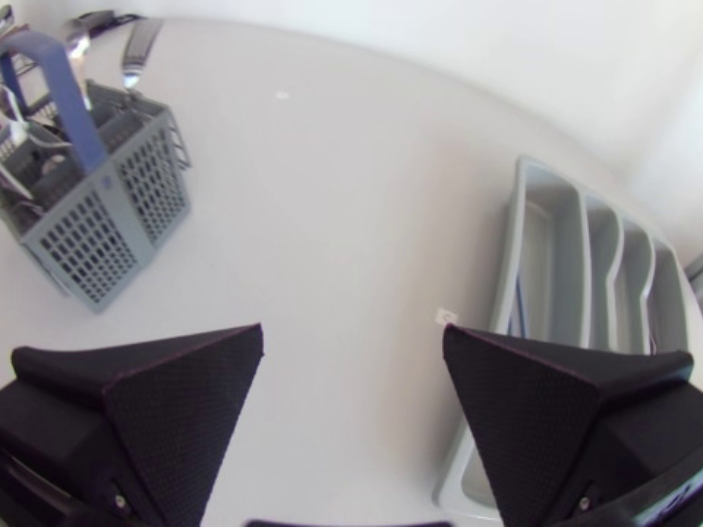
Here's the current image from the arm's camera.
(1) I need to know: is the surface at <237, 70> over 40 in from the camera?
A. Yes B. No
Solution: B
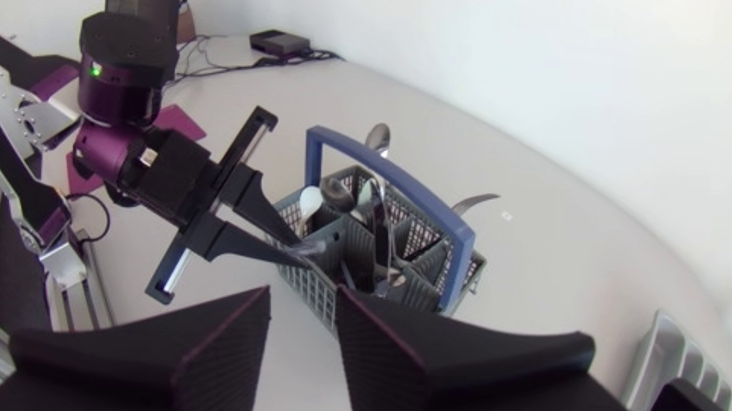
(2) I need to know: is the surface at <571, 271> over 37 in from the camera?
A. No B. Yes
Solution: A
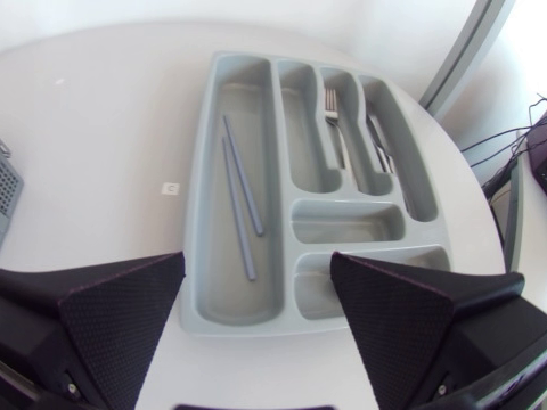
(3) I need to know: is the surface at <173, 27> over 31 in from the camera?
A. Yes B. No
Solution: B
